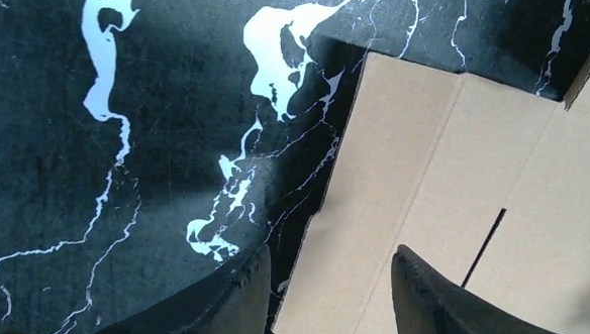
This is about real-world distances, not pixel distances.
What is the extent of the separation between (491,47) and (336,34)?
71 mm

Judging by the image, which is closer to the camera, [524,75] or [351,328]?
[524,75]

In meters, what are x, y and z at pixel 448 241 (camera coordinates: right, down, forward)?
(0.080, 0.039, 0.220)

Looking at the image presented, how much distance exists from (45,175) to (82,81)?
34 mm

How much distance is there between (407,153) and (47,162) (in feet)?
0.437

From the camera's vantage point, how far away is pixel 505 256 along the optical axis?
0.242 meters

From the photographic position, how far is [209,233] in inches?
6.97

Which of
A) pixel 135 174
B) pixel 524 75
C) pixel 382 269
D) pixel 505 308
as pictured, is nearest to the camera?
pixel 135 174

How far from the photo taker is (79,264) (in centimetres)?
16.6

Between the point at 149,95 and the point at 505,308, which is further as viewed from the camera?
the point at 505,308

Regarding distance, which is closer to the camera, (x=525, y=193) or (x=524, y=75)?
(x=524, y=75)

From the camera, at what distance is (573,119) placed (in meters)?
0.209

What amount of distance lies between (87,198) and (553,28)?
0.657 ft

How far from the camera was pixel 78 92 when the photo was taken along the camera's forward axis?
141mm

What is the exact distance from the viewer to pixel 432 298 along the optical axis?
8.8 cm

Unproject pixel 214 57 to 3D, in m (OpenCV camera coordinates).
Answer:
(-0.026, -0.036, 0.149)

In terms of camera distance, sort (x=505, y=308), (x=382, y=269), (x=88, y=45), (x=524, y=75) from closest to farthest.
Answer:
(x=88, y=45) < (x=524, y=75) < (x=382, y=269) < (x=505, y=308)

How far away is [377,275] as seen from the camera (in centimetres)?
21.3

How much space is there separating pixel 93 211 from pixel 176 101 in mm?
49

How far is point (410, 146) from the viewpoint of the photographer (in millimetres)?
185

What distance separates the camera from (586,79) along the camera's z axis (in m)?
0.197

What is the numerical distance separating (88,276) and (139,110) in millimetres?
69

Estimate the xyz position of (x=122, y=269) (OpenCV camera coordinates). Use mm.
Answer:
(-66, 40, 172)
